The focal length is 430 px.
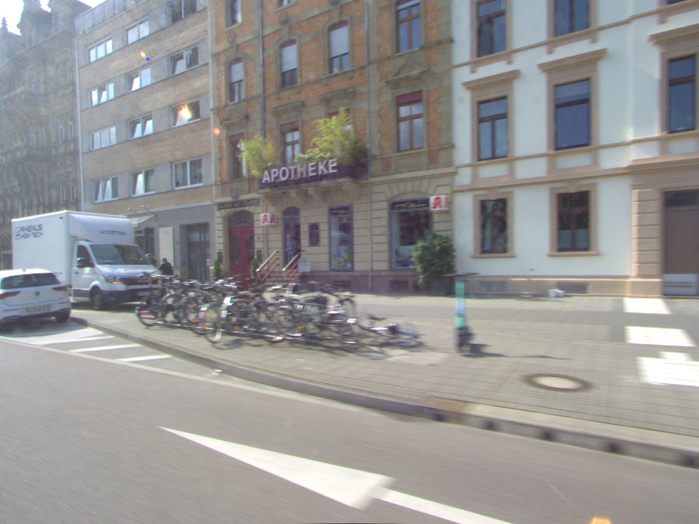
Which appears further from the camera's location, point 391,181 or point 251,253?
point 251,253

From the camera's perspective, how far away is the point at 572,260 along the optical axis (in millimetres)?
14126

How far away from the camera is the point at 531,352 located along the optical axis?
6836mm

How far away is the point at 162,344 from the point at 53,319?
21.6 ft

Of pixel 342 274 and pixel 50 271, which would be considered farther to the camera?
pixel 342 274

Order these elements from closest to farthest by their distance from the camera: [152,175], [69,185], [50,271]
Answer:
[50,271]
[152,175]
[69,185]

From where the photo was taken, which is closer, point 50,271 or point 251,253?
point 50,271

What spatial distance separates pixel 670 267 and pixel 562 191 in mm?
3806

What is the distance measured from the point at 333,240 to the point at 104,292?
13.1 meters

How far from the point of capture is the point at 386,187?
17.5 metres

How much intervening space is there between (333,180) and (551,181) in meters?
8.13

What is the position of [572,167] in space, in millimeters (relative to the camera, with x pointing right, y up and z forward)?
(7363, 3003, 14190)

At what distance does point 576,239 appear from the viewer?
14.0 metres

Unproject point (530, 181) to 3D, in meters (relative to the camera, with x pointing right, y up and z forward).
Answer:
(6.11, 2.61, 14.55)

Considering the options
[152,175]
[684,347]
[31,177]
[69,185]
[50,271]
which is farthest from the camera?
[31,177]

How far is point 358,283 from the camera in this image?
18.3 metres

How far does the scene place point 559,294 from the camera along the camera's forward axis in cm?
1423

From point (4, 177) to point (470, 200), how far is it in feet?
130

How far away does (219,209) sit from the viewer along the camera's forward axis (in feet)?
74.2

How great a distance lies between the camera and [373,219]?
703 inches

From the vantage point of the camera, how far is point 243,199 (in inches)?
849

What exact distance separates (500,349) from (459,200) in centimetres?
982

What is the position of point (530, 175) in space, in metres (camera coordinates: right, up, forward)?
(6.18, 2.83, 14.69)
